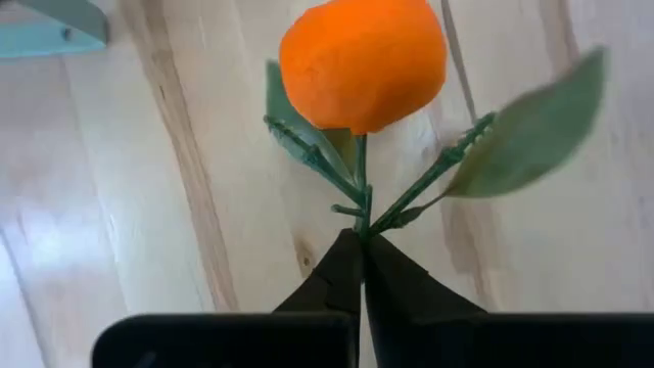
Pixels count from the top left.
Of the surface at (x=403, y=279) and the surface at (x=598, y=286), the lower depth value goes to the surface at (x=403, y=279).
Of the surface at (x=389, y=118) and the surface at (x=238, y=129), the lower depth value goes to the surface at (x=389, y=118).
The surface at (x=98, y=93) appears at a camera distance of 153 mm.
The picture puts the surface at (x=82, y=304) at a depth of 158 mm.
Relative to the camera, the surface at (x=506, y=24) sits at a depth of 131 mm.
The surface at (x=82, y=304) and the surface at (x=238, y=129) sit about 115 mm from each other.
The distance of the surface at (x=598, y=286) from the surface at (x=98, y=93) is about 232 mm.
